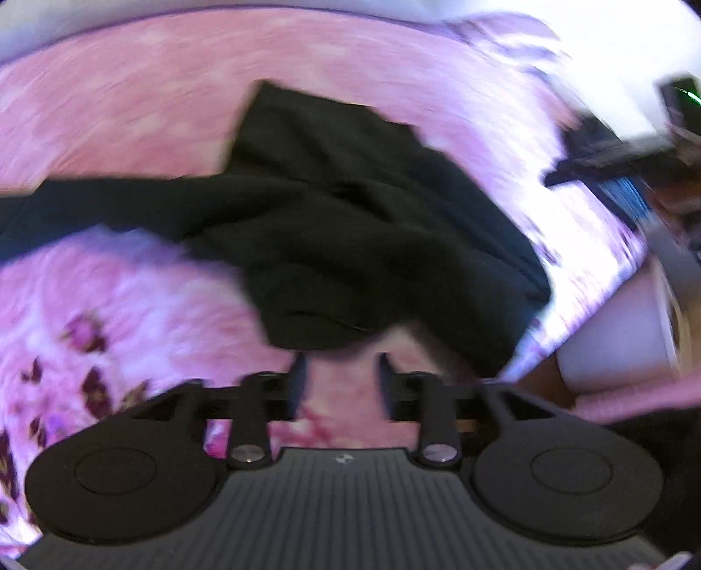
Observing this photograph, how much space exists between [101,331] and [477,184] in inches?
17.63

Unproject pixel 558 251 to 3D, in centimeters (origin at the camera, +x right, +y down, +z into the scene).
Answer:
(35.9, -5.6, 47.2)

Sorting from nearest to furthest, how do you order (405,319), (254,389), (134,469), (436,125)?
1. (134,469)
2. (254,389)
3. (405,319)
4. (436,125)

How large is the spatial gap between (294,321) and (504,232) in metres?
0.287

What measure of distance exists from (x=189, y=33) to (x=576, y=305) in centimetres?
79.3

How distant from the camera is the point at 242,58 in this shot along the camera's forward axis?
1.302 ft

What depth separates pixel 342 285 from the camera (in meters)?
0.283

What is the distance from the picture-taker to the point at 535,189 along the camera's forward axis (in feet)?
1.689

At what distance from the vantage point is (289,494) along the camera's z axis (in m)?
0.050

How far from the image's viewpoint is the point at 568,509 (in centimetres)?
3.7

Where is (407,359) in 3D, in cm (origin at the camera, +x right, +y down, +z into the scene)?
(5.8, 7.2, 30.5)

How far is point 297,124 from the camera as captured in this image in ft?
1.187

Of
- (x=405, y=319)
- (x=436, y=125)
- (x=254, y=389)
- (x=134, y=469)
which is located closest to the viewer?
(x=134, y=469)

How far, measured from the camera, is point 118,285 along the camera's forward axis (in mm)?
228

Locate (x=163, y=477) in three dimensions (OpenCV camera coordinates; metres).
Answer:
(-0.035, 0.038, 0.048)

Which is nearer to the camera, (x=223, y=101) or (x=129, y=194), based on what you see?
(x=129, y=194)

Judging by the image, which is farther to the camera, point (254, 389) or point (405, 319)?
point (405, 319)

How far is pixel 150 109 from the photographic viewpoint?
31.0 cm

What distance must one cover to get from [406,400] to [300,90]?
443mm

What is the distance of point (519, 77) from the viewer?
0.775 m

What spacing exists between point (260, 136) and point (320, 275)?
0.627 ft

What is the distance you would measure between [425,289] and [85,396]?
1.004 feet

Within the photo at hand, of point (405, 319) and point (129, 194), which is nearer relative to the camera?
point (129, 194)
